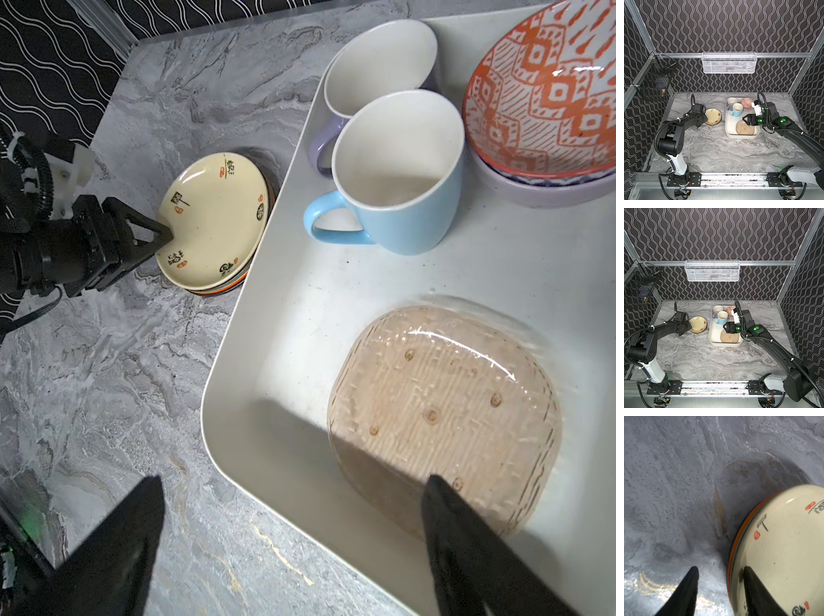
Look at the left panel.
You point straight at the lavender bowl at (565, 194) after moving 17.0 centimeters to the right and 4.6 centimeters up.
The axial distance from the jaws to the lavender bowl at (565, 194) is 15.1 centimeters.
